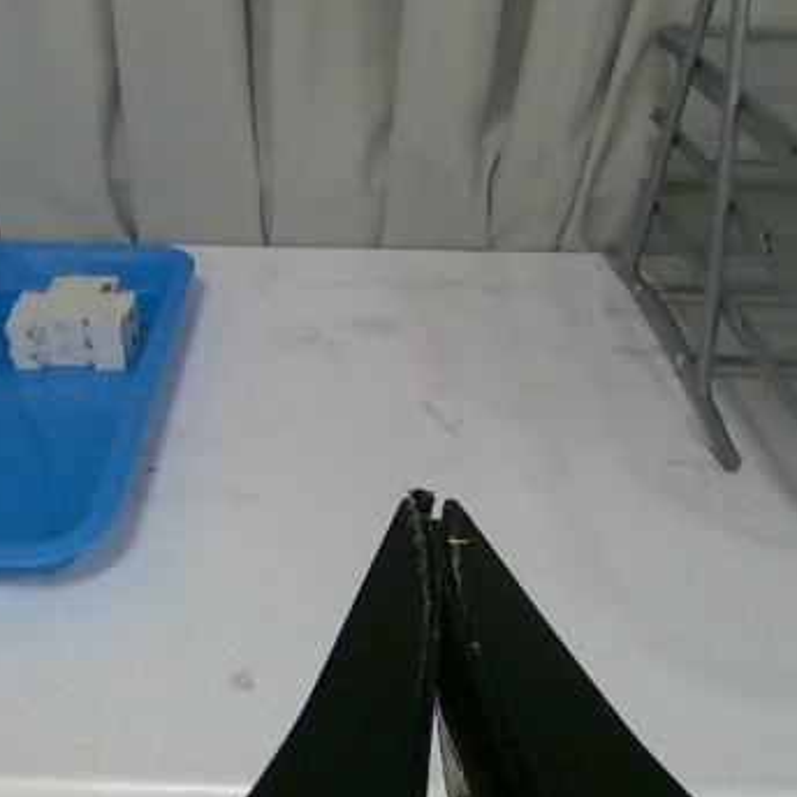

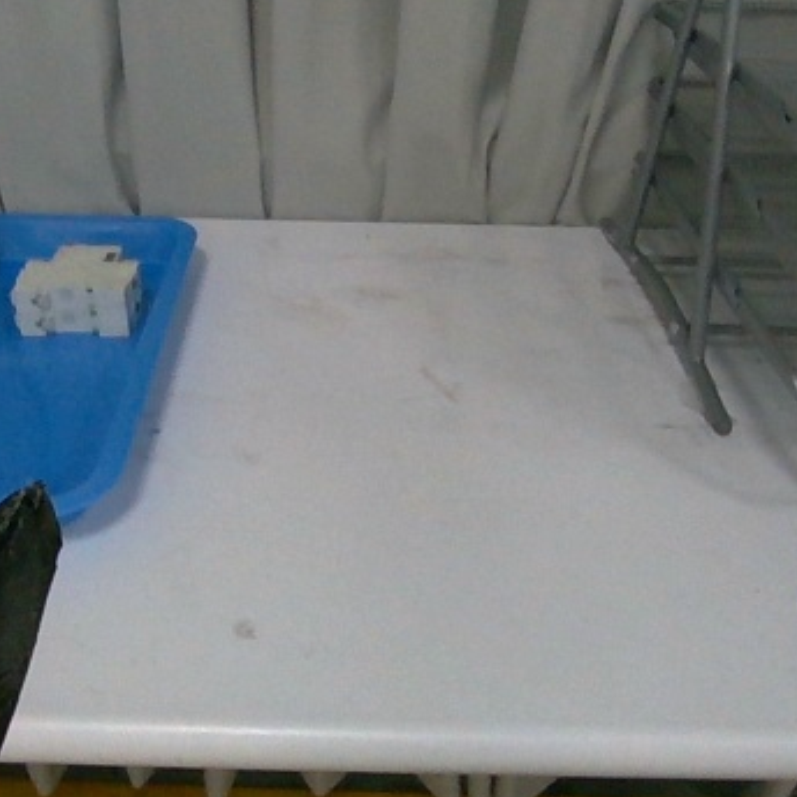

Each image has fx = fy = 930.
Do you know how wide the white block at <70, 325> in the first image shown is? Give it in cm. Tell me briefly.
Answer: Close to 8.1 cm.
